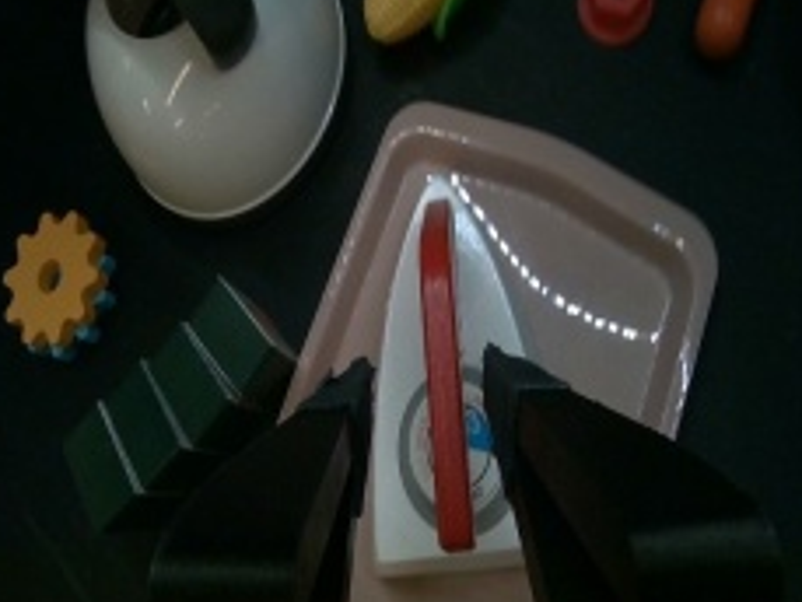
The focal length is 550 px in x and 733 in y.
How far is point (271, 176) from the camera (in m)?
0.248
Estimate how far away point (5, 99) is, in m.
0.314
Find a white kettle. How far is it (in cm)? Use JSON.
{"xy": [218, 47], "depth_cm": 20.3}
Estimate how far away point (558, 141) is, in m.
0.236
